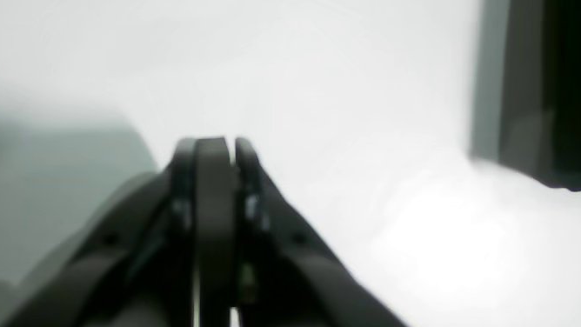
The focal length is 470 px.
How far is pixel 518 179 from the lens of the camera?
0.576 ft

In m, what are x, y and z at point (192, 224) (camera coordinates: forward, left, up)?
(0.094, 0.020, -0.013)

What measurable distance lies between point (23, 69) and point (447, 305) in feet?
0.512

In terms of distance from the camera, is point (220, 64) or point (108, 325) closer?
point (108, 325)

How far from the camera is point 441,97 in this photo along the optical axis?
0.167 metres

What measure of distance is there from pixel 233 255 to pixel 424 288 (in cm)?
9.4

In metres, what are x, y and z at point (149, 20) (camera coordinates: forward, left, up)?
(0.141, 0.044, 0.044)

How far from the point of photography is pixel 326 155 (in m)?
0.157

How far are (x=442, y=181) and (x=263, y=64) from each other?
0.071 meters

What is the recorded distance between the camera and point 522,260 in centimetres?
17.6

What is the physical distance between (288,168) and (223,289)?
0.065 metres

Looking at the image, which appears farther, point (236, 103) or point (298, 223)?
point (236, 103)

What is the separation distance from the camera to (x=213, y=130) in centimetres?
14.6

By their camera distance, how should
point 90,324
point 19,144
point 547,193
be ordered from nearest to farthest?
point 90,324
point 19,144
point 547,193

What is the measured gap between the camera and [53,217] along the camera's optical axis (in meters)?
0.131

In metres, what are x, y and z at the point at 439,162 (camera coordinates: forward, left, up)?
(0.167, -0.048, 0.000)

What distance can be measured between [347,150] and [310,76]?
27 mm

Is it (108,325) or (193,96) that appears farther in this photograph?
(193,96)

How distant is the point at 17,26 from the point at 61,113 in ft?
0.094

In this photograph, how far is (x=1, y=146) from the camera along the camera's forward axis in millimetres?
127

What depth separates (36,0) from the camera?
13.1 centimetres

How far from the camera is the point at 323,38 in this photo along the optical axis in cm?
15.7

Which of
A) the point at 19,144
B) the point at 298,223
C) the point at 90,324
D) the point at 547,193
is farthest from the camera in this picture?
the point at 547,193
